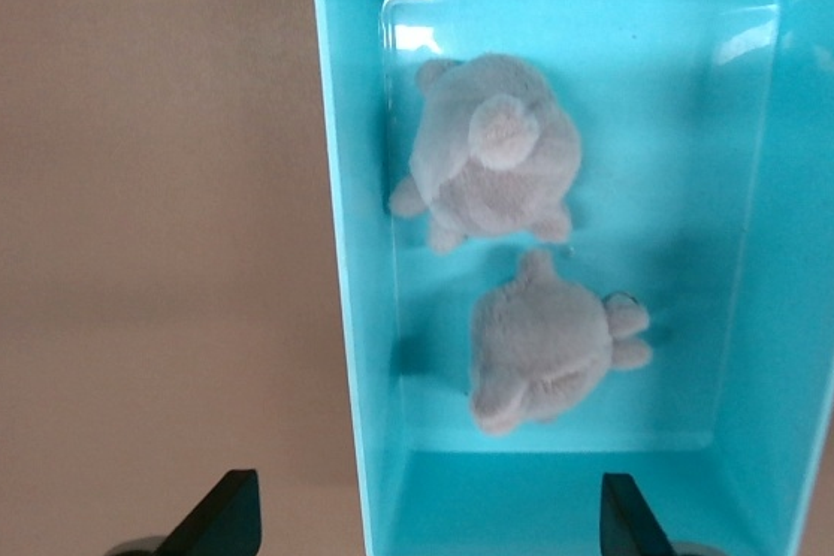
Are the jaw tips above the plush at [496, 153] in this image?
no
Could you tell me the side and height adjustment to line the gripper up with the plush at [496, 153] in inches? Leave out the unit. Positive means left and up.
[-0.9, 4.4]
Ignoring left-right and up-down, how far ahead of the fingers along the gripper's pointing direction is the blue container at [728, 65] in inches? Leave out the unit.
7.0
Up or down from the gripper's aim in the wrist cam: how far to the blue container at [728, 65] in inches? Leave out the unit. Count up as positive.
6.8
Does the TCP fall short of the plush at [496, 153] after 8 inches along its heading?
no
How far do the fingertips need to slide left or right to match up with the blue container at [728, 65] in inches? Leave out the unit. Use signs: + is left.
-6.2
